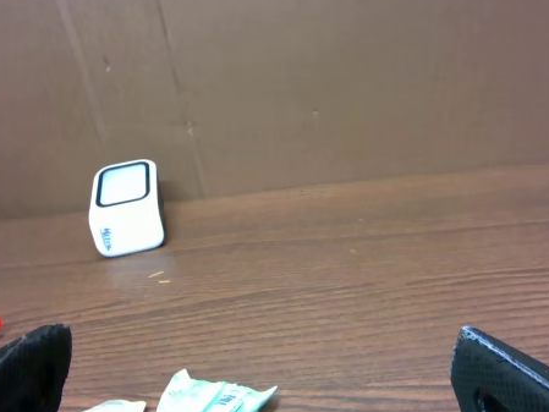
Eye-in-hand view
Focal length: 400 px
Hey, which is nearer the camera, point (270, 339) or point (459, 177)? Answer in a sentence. Point (270, 339) is nearer.
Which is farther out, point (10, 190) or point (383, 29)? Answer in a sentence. The farther one is point (10, 190).
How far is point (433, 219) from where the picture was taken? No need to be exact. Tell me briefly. Approximately 496 millimetres.
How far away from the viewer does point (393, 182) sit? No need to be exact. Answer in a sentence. I'd say 603 millimetres.
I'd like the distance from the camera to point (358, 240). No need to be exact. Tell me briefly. About 476 millimetres from the camera.
